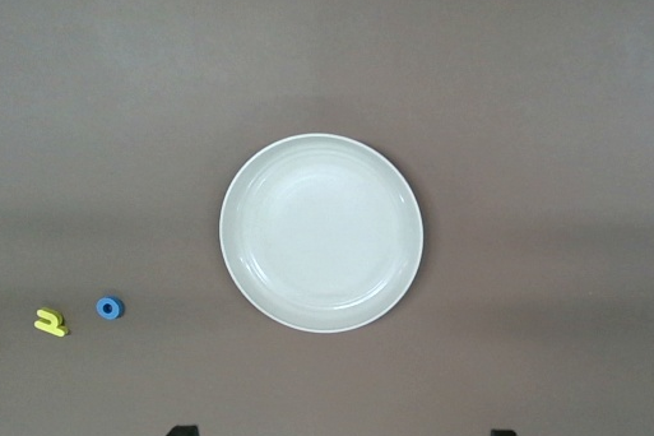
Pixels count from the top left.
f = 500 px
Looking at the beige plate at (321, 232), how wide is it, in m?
0.200

